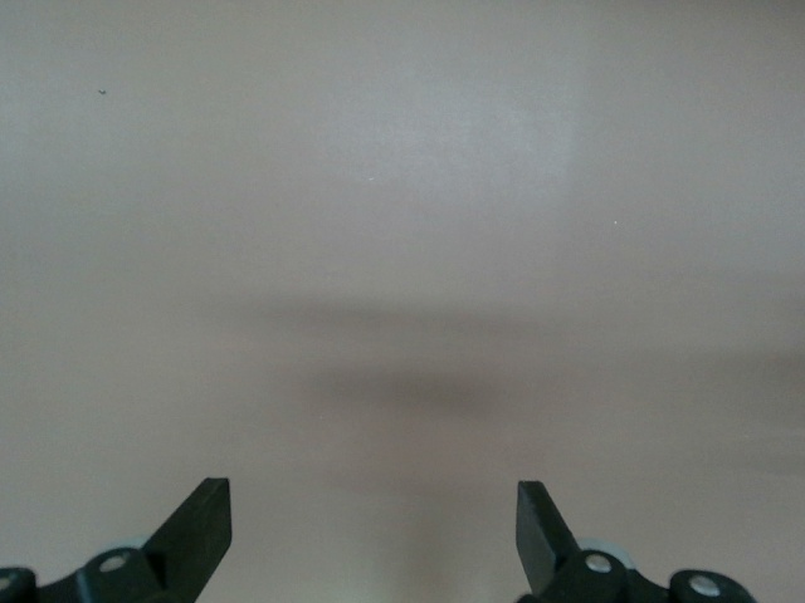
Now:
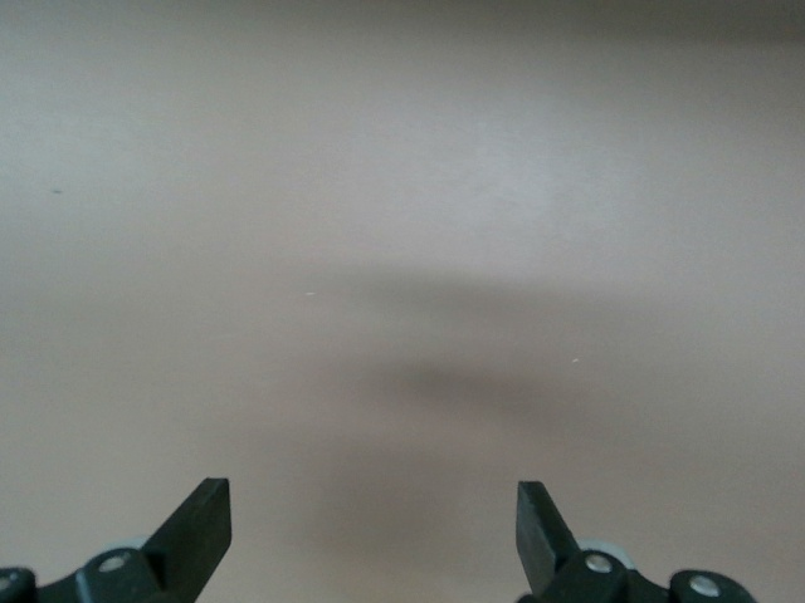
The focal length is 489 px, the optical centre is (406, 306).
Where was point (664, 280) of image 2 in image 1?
[690, 142]
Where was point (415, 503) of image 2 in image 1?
[476, 368]
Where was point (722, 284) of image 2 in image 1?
[738, 142]
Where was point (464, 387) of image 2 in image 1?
[519, 253]
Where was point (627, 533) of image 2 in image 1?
[663, 373]
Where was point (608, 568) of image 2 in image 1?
on the gripper
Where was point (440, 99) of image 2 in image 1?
out of view
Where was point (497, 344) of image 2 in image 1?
[547, 211]
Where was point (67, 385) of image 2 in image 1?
[119, 289]
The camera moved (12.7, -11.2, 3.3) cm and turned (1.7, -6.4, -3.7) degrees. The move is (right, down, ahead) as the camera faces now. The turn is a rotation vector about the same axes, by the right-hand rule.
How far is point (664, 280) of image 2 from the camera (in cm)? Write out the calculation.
Same point in image 1: (690, 142)
Lens distortion: small
With the camera's turn undone = (690, 142) rotated by (-1.7, 6.4, 3.7) degrees = (776, 168)
Disparity in x = 776 - 664 = 112 px
Pixels from centre = 776 - 406 = 370 px
Depth = (focal length · move right - pixels from centre · move ahead) / disparity = (489 · 12.7 - 370 · 3.3) / 112 = (6210.3 - 1221) / 112 = 4989.3 / 112 = 44.5 cm
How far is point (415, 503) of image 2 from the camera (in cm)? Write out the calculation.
Same point in image 1: (476, 368)
Lens distortion: small
With the camera's turn undone = (476, 368) rotated by (-1.7, 6.4, 3.7) degrees = (529, 391)
Disparity in x = 529 - 415 = 114 px
Pixels from centre = 529 - 406 = 123 px
Depth = (focal length · move right - pixels from centre · move ahead) / disparity = (489 · 12.7 - 123 · 3.3) / 114 = (6210.3 - 405.9) / 114 = 5804.4 / 114 = 50.9 cm
